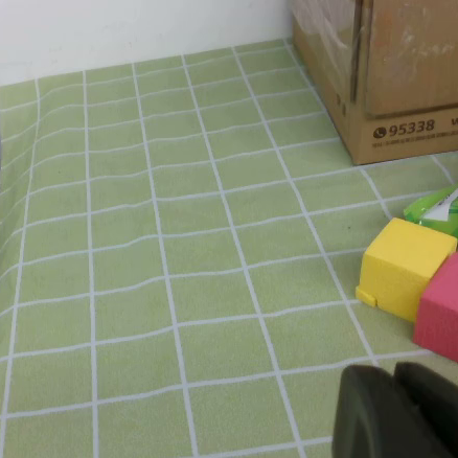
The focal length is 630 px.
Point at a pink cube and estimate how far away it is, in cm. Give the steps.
Position in the image: (450, 311)
Endpoints: (444, 262), (444, 356)
Size in pixels = 356 − 262 = 94 px
Actual size ≈ 4.8 cm
Distance = focal length × actual size ÷ size in pixels = 630 × 4.8 ÷ 94 = 32.2 cm
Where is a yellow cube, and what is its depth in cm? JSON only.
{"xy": [403, 266], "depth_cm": 33.1}
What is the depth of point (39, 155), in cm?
54.6
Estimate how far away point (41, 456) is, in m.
0.322
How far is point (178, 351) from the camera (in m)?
0.358
